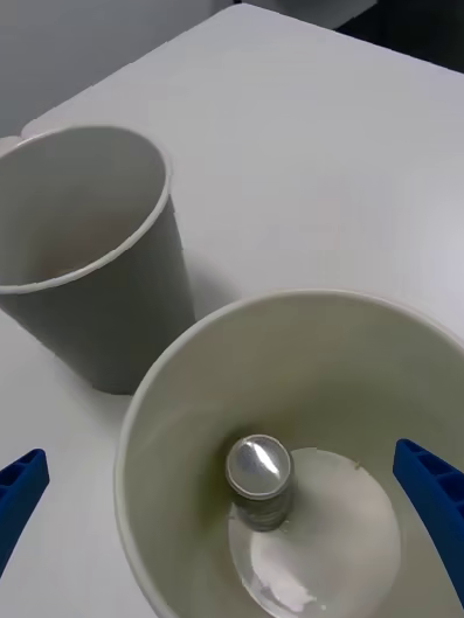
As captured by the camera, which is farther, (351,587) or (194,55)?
(194,55)

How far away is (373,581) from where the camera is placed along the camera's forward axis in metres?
0.38

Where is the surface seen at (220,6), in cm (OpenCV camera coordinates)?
(-5.1, -129.9, 200.5)

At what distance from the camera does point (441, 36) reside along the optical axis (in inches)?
97.35

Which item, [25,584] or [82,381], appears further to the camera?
[82,381]

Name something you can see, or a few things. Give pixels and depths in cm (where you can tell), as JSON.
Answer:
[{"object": "green bin", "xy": [293, 500]}, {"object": "can", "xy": [258, 481], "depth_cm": 33.1}]

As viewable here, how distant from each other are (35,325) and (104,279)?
8.4cm

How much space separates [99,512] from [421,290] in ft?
1.42

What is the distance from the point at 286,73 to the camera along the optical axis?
2.863ft

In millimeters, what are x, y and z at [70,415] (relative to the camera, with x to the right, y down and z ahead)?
(-184, 122, 515)

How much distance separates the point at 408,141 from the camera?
70.5 centimetres

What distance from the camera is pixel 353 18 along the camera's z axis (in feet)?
8.34

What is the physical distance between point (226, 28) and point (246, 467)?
3.290 feet

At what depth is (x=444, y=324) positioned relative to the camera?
51.8 cm

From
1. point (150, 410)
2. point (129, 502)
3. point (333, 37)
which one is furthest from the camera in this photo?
point (333, 37)

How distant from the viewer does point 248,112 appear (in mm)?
813

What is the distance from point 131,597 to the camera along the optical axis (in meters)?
0.40

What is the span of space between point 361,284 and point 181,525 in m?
0.37
